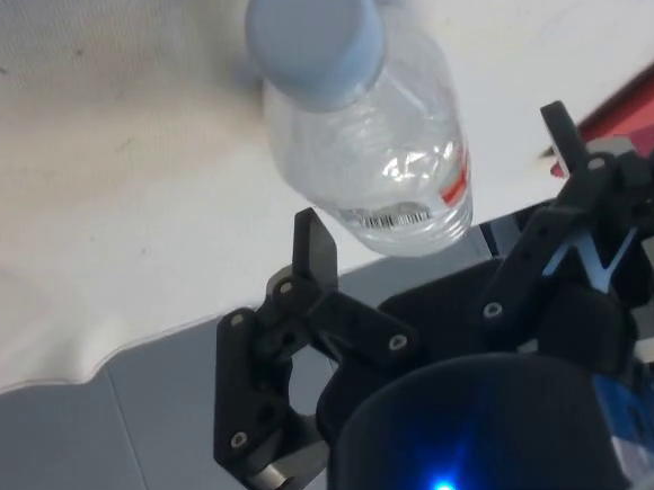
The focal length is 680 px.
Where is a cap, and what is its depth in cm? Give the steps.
Position in the image: (316, 41)
Endpoints: (249, 50), (383, 50)
Apparent span = 383 − 249 = 134 px
Physical span ≈ 3.3 cm
Distance = focal length × physical span / apparent span = 680 × 3.3 / 134 = 16.7 cm
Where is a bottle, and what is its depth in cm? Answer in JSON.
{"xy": [367, 133], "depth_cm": 19.5}
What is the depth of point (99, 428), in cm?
122.5
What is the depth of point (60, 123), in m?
0.223
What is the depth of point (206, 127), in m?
0.266
